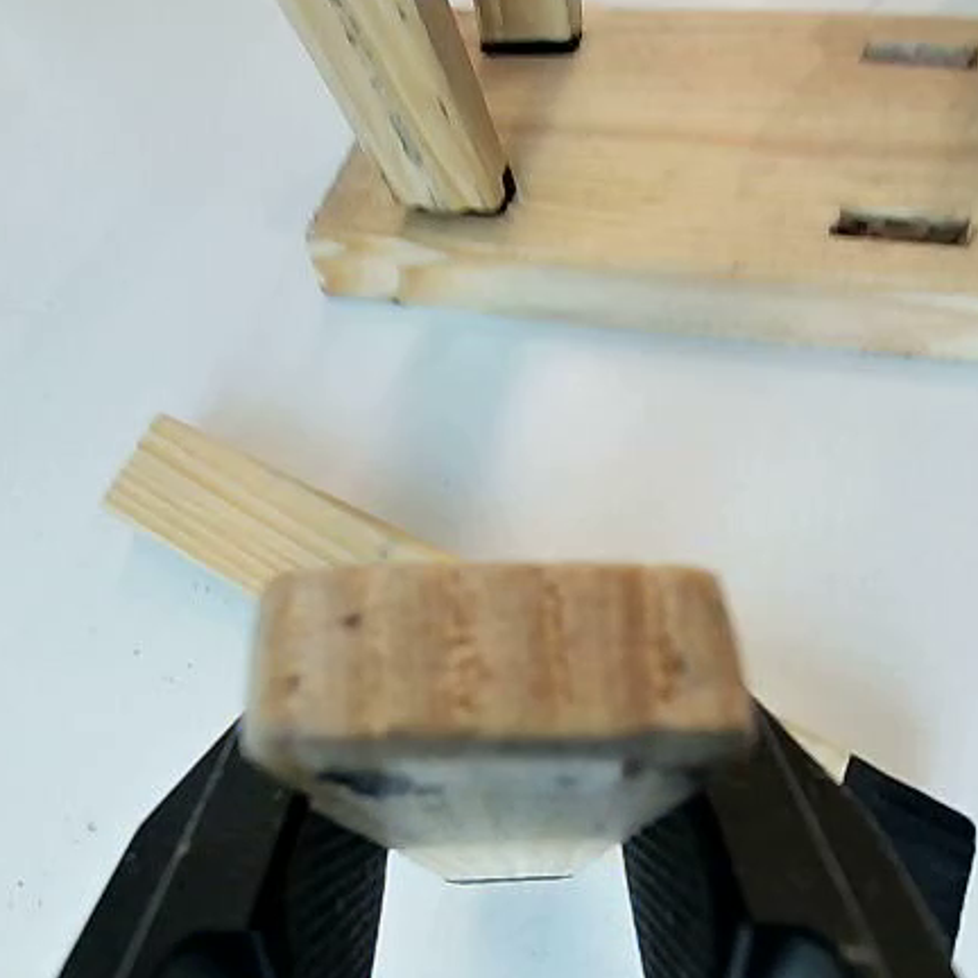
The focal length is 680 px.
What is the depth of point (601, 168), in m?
0.233
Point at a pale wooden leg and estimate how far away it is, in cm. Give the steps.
Pixel: (385, 46)
Edges: (349, 120), (465, 54)
Size in the image = sqrt((465 - 349)^2 + (120 - 54)^2) = 133 px
Actual size ≈ 3.6 cm
Depth = focal length * actual size / size in the image = 680 * 3.6 / 133 = 18.4 cm
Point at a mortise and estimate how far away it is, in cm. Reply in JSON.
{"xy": [854, 225], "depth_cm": 20.6}
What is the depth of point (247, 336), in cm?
25.5
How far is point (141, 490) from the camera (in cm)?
21.1
